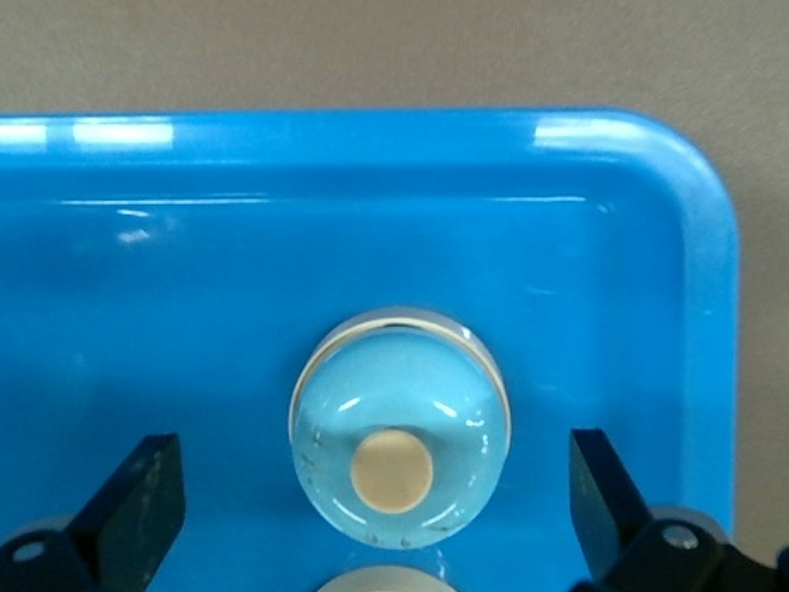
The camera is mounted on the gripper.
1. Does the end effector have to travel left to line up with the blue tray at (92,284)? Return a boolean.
True
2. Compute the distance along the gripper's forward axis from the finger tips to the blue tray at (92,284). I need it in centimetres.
4.1 centimetres
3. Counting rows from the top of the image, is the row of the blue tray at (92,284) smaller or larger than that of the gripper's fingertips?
Smaller
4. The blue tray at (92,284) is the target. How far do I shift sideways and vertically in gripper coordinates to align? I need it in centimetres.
8.9 centimetres to the left / 3.0 centimetres up
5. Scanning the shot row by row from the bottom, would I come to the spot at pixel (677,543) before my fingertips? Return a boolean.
True
